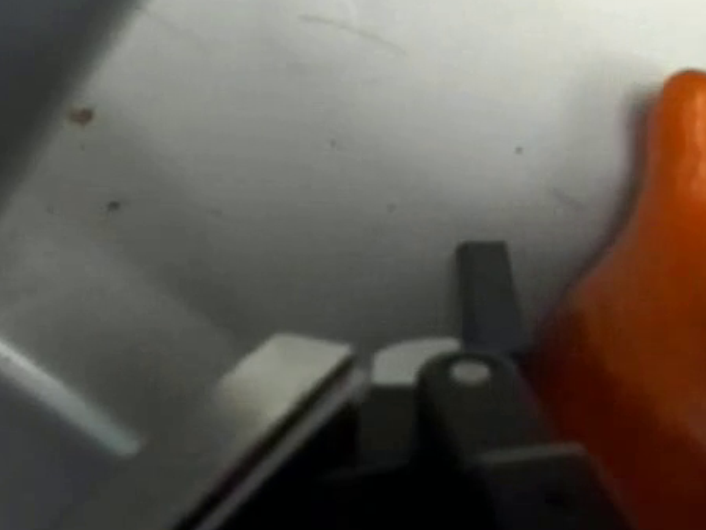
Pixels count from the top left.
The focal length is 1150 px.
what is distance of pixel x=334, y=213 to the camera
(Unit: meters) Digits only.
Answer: 0.177
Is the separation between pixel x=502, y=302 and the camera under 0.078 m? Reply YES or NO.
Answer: NO
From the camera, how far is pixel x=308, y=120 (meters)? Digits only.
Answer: 0.175
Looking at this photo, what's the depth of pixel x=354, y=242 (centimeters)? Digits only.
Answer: 17.8
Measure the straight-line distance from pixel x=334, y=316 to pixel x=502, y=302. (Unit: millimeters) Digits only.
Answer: 40
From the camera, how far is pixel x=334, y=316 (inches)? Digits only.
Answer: 7.1
